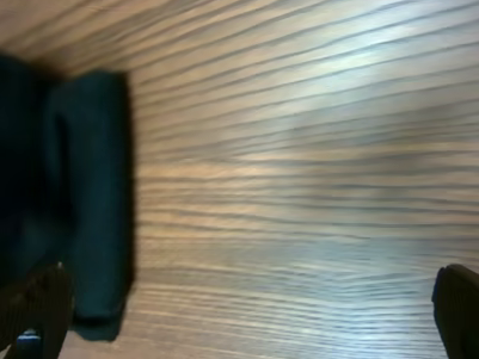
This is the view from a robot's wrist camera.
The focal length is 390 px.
The black fabric near (1, 149) closer than 60 cm to the fingertips? Reply YES or NO.
YES
